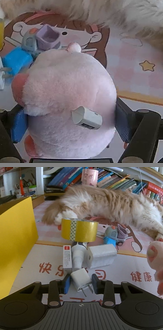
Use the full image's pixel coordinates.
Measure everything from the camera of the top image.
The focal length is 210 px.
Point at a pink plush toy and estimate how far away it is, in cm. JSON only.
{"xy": [66, 89], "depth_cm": 10.7}
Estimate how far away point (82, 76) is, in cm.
11.1
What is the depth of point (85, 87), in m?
0.109
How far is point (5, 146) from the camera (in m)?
0.065
